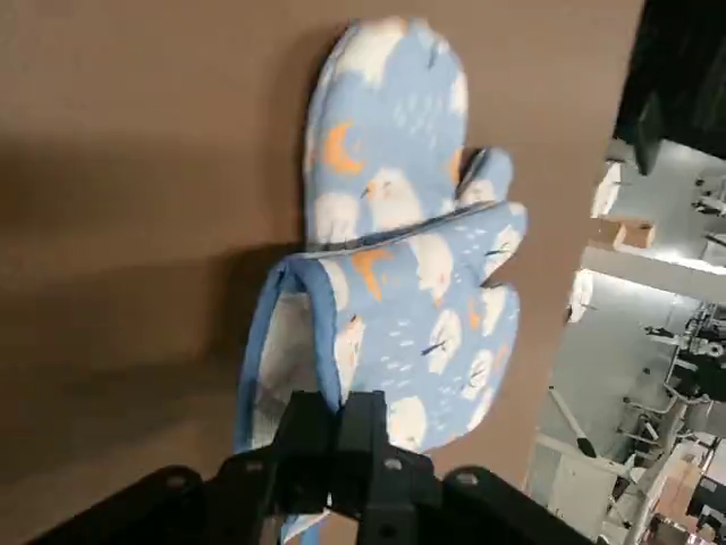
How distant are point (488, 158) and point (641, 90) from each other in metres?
0.745

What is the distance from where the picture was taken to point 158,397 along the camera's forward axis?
190 millimetres

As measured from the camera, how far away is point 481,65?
0.270 metres

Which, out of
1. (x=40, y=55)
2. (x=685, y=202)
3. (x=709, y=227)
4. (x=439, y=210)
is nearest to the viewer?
(x=40, y=55)

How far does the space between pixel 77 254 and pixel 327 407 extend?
10.3 cm

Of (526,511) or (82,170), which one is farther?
(82,170)

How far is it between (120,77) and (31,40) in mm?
24

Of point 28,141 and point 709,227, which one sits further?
point 709,227

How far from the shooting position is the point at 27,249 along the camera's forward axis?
0.143 meters

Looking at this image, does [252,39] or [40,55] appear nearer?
[40,55]

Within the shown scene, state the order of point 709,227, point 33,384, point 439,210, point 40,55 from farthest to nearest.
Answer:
point 709,227 > point 439,210 > point 33,384 > point 40,55

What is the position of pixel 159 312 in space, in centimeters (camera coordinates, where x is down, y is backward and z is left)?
(1.5, -17.9, 8.5)

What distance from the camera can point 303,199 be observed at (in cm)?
21.1

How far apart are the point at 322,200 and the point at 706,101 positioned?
0.986 m

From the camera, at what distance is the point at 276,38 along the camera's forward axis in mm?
179

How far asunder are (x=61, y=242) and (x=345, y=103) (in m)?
0.120

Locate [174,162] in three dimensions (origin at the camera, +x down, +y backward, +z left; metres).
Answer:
(-0.044, -0.166, 0.073)

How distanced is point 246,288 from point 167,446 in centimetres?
8.1

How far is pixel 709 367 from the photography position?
3.982m

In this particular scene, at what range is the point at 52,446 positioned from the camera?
0.545 feet

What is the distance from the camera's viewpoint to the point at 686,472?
6.820ft

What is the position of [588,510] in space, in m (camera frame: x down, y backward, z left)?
(1.115, -2.079, -1.060)

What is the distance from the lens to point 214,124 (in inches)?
6.79
